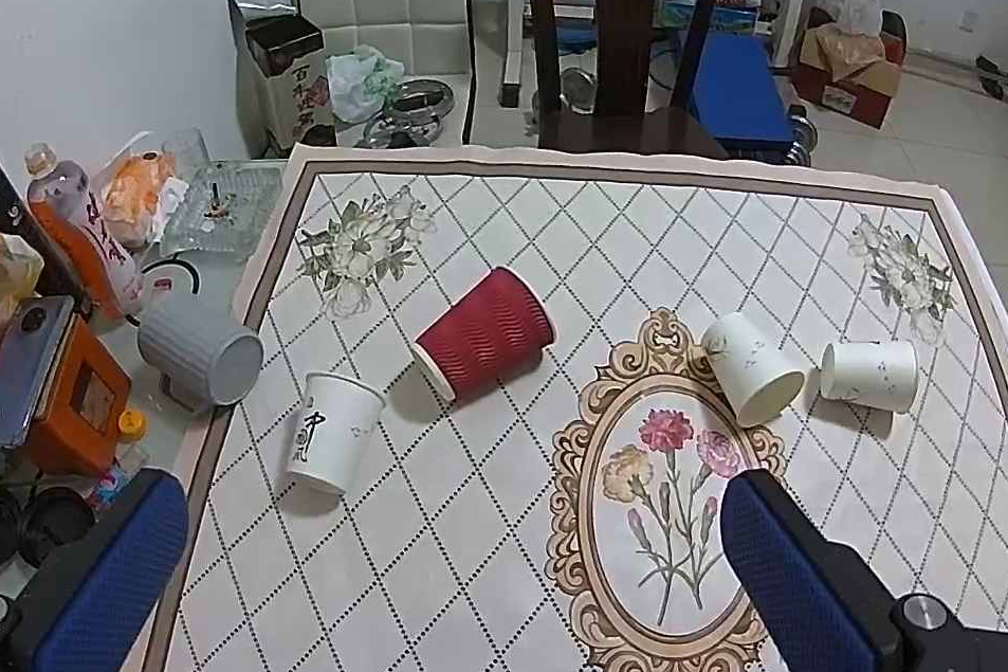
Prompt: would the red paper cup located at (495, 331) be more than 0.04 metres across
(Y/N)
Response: Y.

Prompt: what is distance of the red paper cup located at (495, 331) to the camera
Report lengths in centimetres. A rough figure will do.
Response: 54 centimetres.

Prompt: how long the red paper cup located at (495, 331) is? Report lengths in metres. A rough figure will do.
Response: 0.11 metres.

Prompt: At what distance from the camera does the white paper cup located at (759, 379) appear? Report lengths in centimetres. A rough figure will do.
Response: 49 centimetres.

